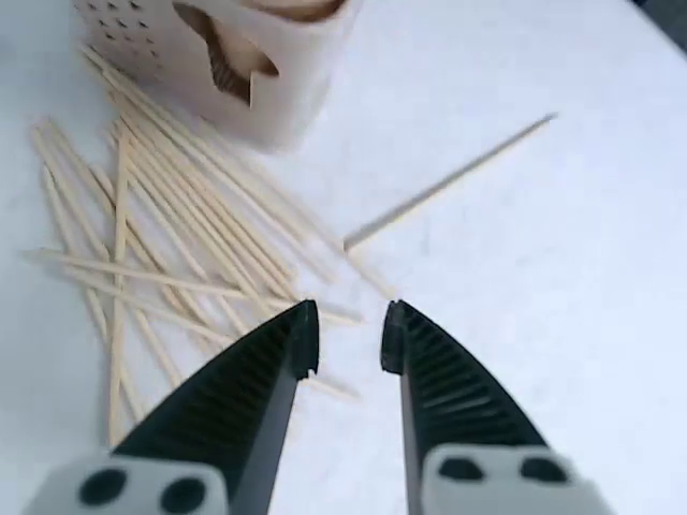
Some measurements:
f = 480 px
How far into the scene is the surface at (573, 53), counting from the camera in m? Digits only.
0.359
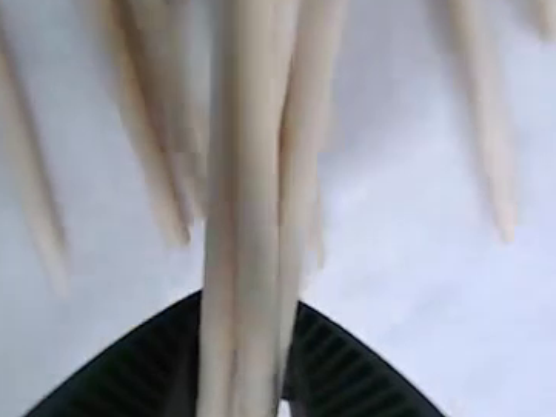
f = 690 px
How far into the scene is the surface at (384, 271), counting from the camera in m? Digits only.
0.143
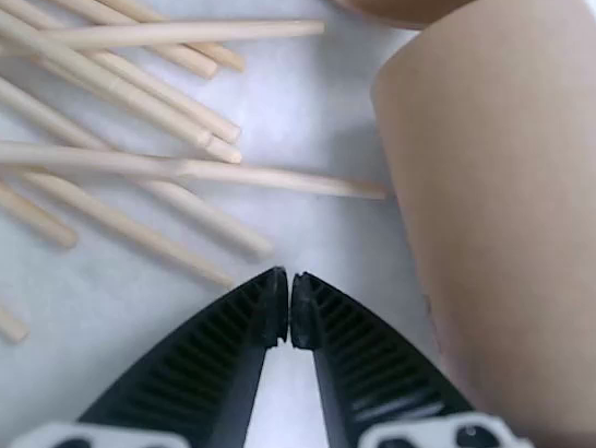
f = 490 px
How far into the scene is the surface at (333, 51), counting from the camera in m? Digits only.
0.140
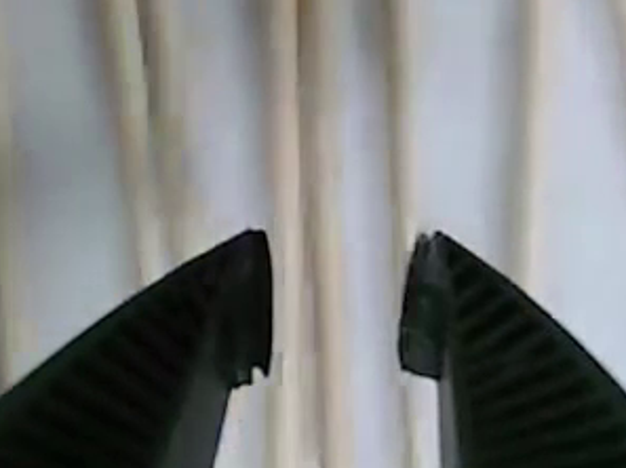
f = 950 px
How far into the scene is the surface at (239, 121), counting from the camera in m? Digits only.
0.156
